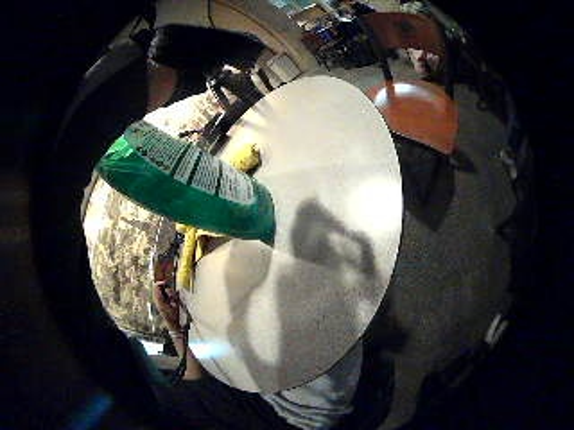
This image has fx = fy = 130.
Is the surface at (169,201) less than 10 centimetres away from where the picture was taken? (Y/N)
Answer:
Y
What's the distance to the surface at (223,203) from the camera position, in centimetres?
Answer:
9
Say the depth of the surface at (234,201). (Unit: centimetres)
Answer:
10
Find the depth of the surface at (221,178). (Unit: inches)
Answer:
4
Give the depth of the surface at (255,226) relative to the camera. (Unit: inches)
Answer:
4
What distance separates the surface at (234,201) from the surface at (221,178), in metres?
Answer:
0.02
